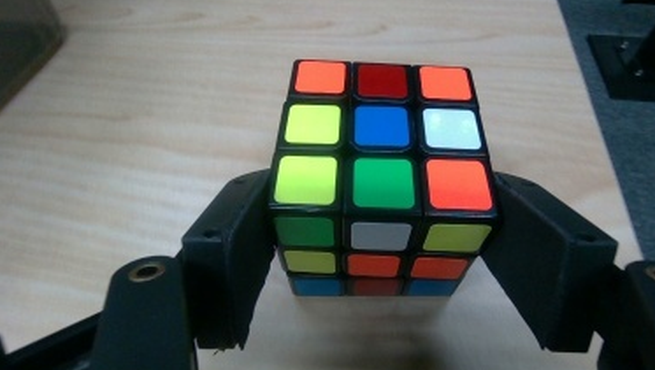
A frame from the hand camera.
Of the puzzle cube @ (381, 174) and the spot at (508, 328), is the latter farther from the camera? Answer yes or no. yes
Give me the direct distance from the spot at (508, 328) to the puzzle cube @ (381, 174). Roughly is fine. 80 millimeters
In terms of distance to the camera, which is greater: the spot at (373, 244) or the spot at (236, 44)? the spot at (236, 44)
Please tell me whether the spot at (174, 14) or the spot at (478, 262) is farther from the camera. the spot at (174, 14)
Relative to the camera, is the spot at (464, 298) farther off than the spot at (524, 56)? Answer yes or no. no
